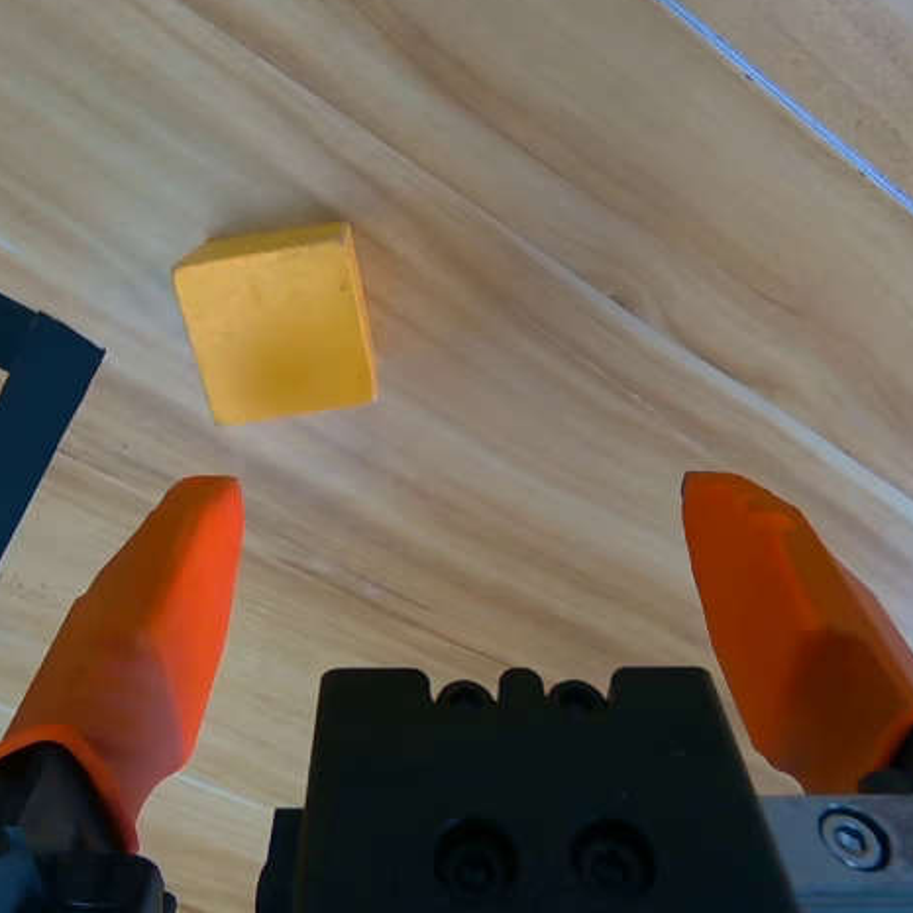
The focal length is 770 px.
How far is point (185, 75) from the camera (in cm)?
18.8
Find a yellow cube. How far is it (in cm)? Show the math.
Pixel: (269, 299)
Endpoints: (188, 337), (365, 309)
Span in the image = √((365 - 188)² + (337 - 309)²) = 179 px
Physical span ≈ 4.0 cm
Distance from the camera = focal length × physical span / span in the image = 770 × 4.0 / 179 = 17.2 cm
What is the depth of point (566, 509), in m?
0.245
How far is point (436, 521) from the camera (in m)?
0.242
